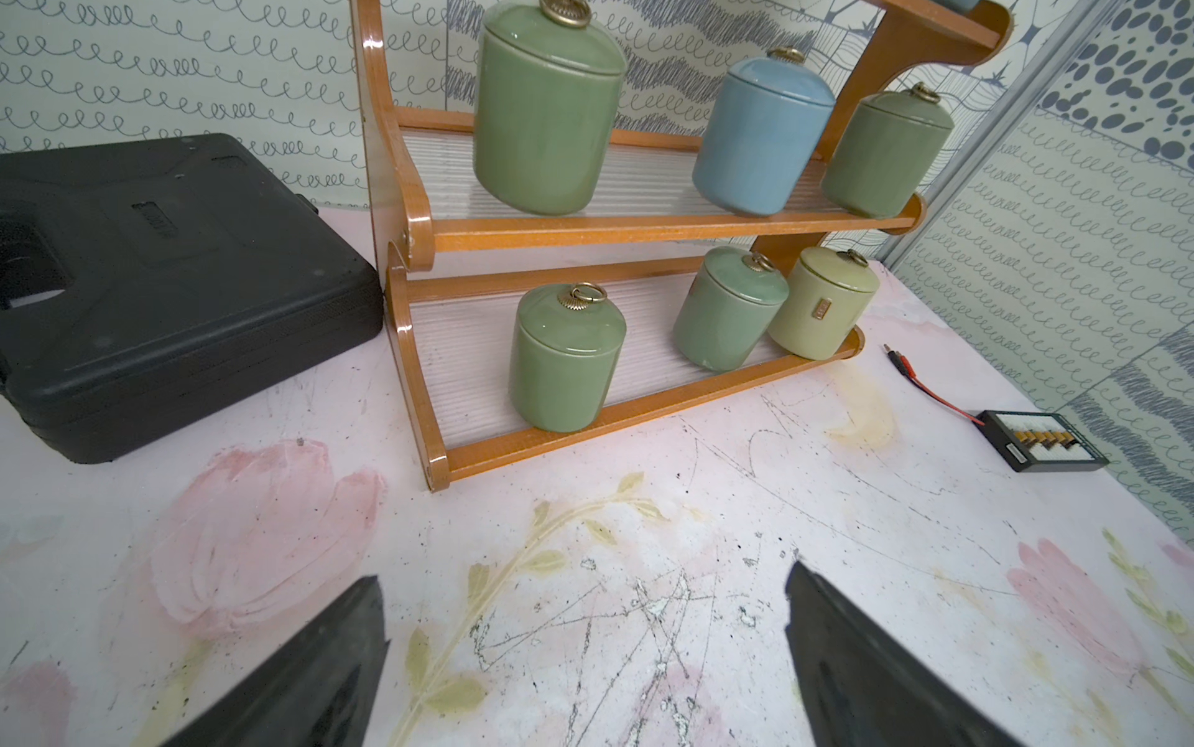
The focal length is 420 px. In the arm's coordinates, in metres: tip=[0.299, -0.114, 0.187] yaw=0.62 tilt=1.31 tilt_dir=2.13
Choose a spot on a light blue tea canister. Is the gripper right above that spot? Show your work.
Light blue tea canister: at (773, 107)
Spot straight below the gripper: (506, 737)
Gap right in the image ≈ 0.103 m
Gap up in the image ≈ 0.258 m
Image right, in the arm's axes = (cos(yaw), sin(yaw)) = (cos(0.62), sin(0.62)) = (0.814, 0.581)
Image up, in the arm's axes = (-sin(yaw), cos(yaw)) = (-0.581, 0.814)
Move = gap right × image right + gap up × image up = 0.103 × (0.814, 0.581) + 0.258 × (-0.581, 0.814) = (-0.066, 0.270) m
Target = tip + move = (0.299, -0.114) + (-0.066, 0.270) = (0.233, 0.156) m
Length of the move = √((-0.066)² + 0.270²) = 0.278 m
Lined up (within 0.02 m)? 0.278 ≥ 0.02, so no
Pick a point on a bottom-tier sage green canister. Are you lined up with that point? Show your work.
Bottom-tier sage green canister: at (569, 330)
Spot straight below the gripper: (506, 737)
Gap right in the image ≈ 0.002 m
Gap up in the image ≈ 0.170 m
Image right, in the arm's axes = (cos(yaw), sin(yaw)) = (cos(0.62), sin(0.62)) = (0.814, 0.581)
Image up, in the arm's axes = (-sin(yaw), cos(yaw)) = (-0.581, 0.814)
Move = gap right × image right + gap up × image up = 0.002 × (0.814, 0.581) + 0.170 × (-0.581, 0.814) = (-0.097, 0.140) m
Target = tip + move = (0.299, -0.114) + (-0.097, 0.140) = (0.202, 0.026) m
Length of the move = √((-0.097)² + 0.140²) = 0.170 m
Lined up (within 0.02 m)? 0.170 ≥ 0.02, so no
